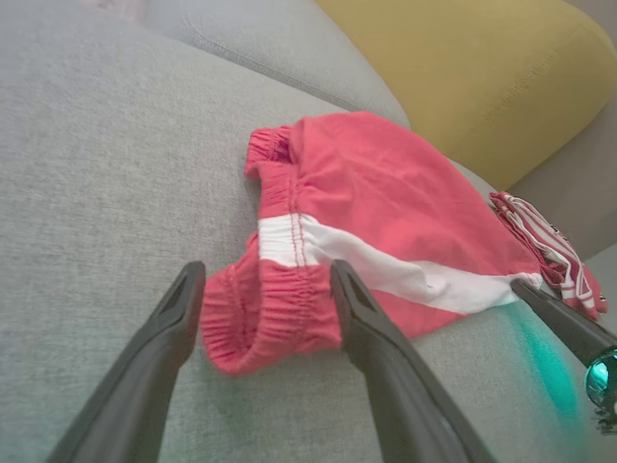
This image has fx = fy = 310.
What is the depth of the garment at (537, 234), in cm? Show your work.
Actual size ~ 17.9 cm
Edge pixels: (505, 191), (598, 315)
Size in pixels = sqrt((598 - 505)**2 + (315 - 191)**2) = 155 px
Distance from the camera = focal length * actual size / size in pixels = 310 * 17.9 / 155 = 35.8 cm
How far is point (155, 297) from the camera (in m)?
0.133
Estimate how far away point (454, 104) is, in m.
0.688
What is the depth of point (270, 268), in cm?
11.9
